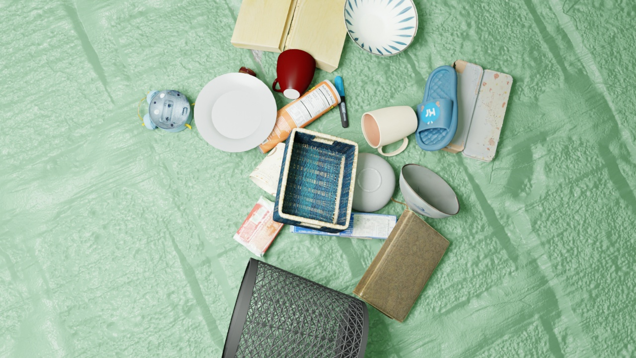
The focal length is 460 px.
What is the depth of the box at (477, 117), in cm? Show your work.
Edge pixels: (487, 69), (467, 156)
Physical size ≈ 20.9 cm
Size in pixels = √((487 − 467)² + (156 − 69)²) = 89 px
Distance from the camera = focal length × physical size ÷ size in pixels = 460 × 20.9 ÷ 89 = 108.0 cm
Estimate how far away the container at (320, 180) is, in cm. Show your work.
Edge pixels: (325, 133), (309, 228)
Physical size ≈ 19.4 cm
Size in pixels = √((325 − 309)² + (228 − 133)²) = 96 px
Distance from the camera = focal length × physical size ÷ size in pixels = 460 × 19.4 ÷ 96 = 93.0 cm
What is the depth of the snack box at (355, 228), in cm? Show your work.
Edge pixels: (290, 226), (391, 232)
Physical size ≈ 21.6 cm
Size in pixels = √((391 − 290)² + (232 − 226)²) = 101 px
Distance from the camera = focal length × physical size ÷ size in pixels = 460 × 21.6 ÷ 101 = 98.4 cm
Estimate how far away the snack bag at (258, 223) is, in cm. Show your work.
Edge pixels: (273, 202), (243, 246)
Physical size ≈ 11.5 cm
Size in pixels = √((273 − 243)² + (246 − 202)²) = 53 px
Distance from the camera = focal length × physical size ÷ size in pixels = 460 × 11.5 ÷ 53 = 99.8 cm
